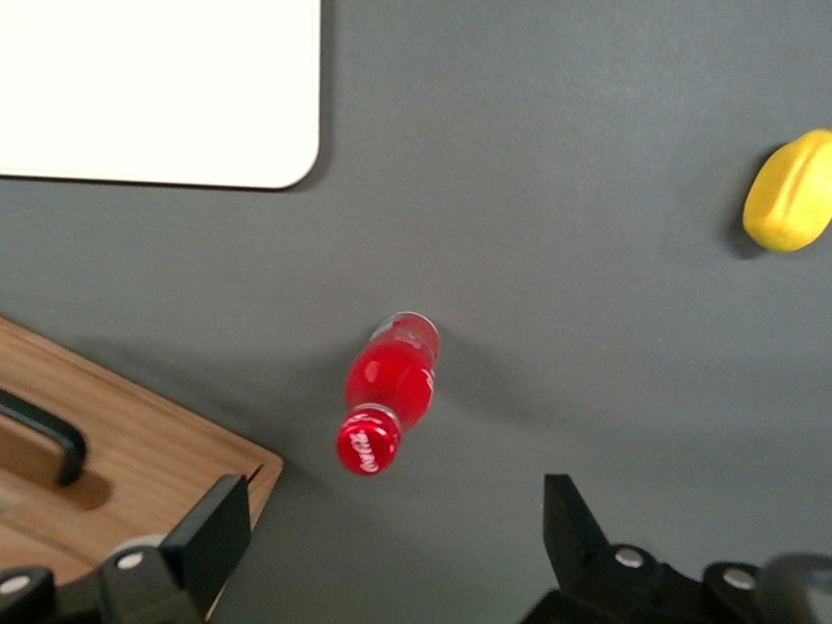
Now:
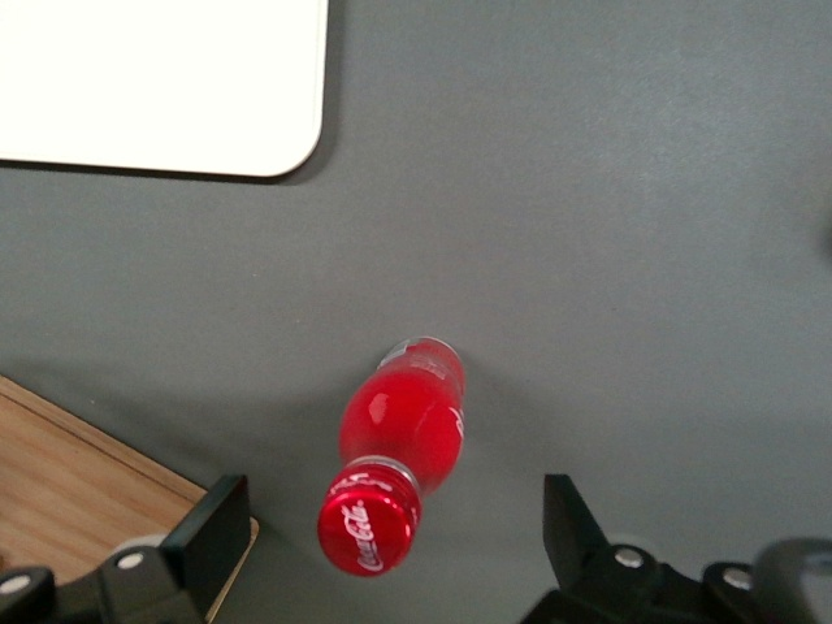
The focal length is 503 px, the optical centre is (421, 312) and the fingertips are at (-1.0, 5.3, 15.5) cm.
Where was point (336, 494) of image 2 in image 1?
[346, 427]
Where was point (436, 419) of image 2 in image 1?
[412, 378]
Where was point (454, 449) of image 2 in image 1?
[425, 398]
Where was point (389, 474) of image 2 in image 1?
[380, 415]
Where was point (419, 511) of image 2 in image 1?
[399, 438]
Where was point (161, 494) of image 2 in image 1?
[208, 440]
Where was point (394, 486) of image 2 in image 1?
[383, 422]
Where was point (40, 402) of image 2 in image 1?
[103, 371]
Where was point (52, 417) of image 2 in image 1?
[116, 383]
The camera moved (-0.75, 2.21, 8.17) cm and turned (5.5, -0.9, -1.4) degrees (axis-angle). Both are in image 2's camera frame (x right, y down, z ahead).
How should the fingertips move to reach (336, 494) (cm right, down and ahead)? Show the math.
In image 1: (346, 427)
Lens distortion: small, but the shift is too small to rely on once the turn is undone
Depth by eye ≈ 14.2 cm
Right of the camera = (x − centre x) × depth / focal length = (336 − 421) × 14.2 / 503 = -2.4 cm
Down from the camera = (y − centre y) × depth / focal length = (494 − 312) × 14.2 / 503 = 5.1 cm
Offset = (right, down, depth) − fingertips = (-2.4, 5.1, 14.2) − (-1.0, 5.3, 15.5) = (-1.4, -0.2, -1.3) cm
Is that point where the fingertips would close? yes
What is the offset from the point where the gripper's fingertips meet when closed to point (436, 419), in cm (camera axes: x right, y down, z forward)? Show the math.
In image 1: (412, 378)
Lens distortion: small
With the camera's turn undone = (412, 378) rotated by (-5.5, 0.9, 1.4) degrees = (418, 428)
Disparity in x = 418 − 436 = -18 px
Pixels from centre = 418 − 421 = -3 px
Depth = (focal length × move right − pixels from centre × move ahead) / disparity = (503 × (-0.75) − (-3) × 8.17) / (-18) = (-377.25 − (-24.51)) / (-18) = -352.74 / (-18) = 19.6 cm
Right of the camera = (x − centre x) × depth / focal length = (436 − 421) × 19.6 / 503 = 0.6 cm
Down from the camera = (y − centre y) × depth / focal length = (419 − 312) × 19.6 / 503 = 4.2 cm
Offset = (right, down, depth) − fingertips = (0.6, 4.2, 19.6) − (-1.0, 5.3, 15.5) = (1.6, -1.1, 4.1) cm
Is that point where the fingertips would close? no
